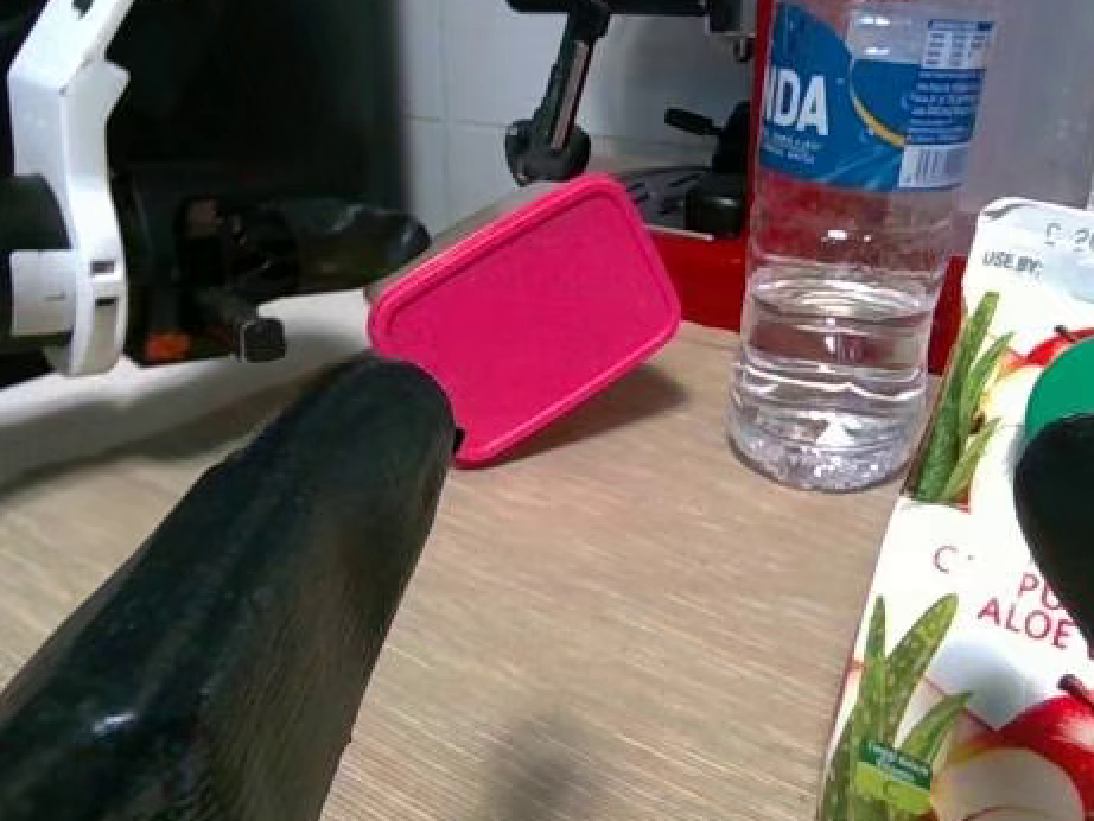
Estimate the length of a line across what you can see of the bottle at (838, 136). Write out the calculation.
Physical size: about 5.8 cm
Endpoints: (761, 128), (966, 151)
Apparent size = sqrt((966 - 761)^2 + (151 - 128)^2) = 206 px
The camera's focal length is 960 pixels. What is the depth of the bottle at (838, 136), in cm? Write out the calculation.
Distance from the camera = focal length * physical size / apparent size = 960 * 5.8 / 206 = 27.0 cm
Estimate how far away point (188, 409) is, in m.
0.34
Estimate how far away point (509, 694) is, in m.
0.21
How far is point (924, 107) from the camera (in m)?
0.26
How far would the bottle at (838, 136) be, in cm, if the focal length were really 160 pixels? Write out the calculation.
Distance from the camera = focal length * physical size / apparent size = 160 * 5.8 / 206 = 4.5 cm
